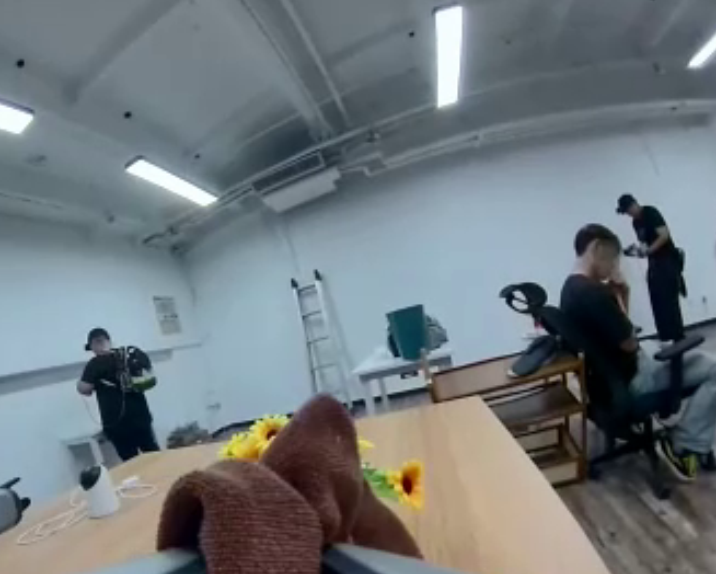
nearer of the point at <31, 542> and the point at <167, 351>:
The point at <31, 542>.
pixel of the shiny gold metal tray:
Not in this picture.
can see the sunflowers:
Yes.
